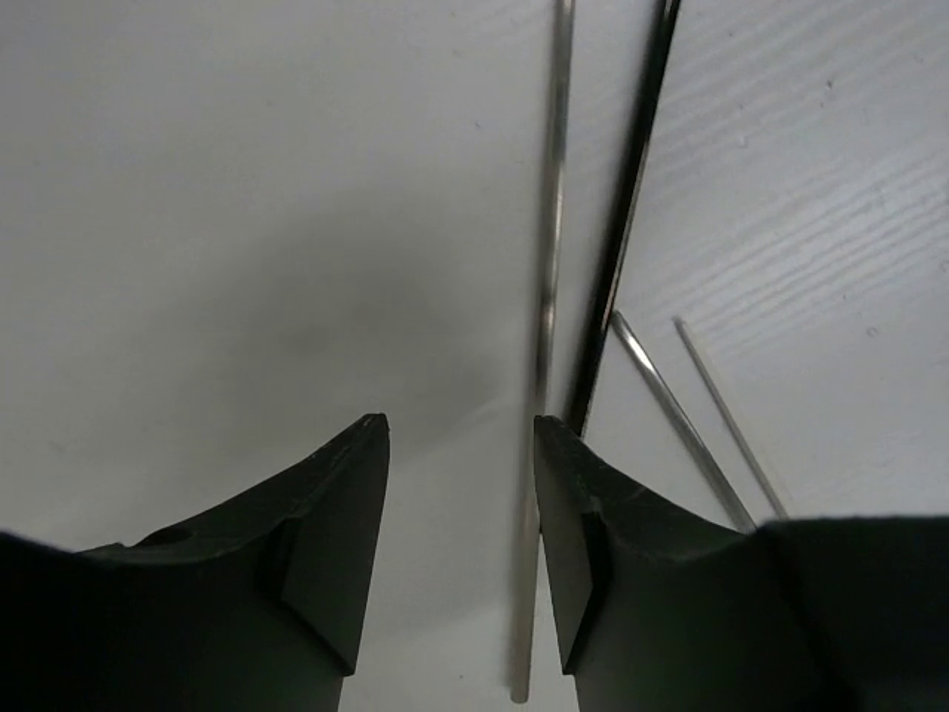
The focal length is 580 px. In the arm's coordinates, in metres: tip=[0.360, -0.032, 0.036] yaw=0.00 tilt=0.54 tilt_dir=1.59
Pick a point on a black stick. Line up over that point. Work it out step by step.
Black stick: at (625, 223)
Spot straight below the gripper: (459, 393)
Offset right in the picture ≈ 0.044 m
Offset up in the picture ≈ 0.049 m
Picture right, in the arm's axes = (cos(yaw), sin(yaw)) = (cos(0.00), sin(0.00)) = (1.000, 0.000)
Picture up, in the arm's axes = (-sin(yaw), cos(yaw)) = (0.000, 1.000)
Move = offset right × picture right + offset up × picture up = 0.044 × (1.000, 0.000) + 0.049 × (0.000, 1.000) = (0.044, 0.049) m
New position = tip + move = (0.360, -0.032) + (0.044, 0.049) = (0.404, 0.017) m
Length of the move = √(0.044² + 0.049²) = 0.066 m
Lined up already (within 0.02 m)? 0.066 ≥ 0.02, so no
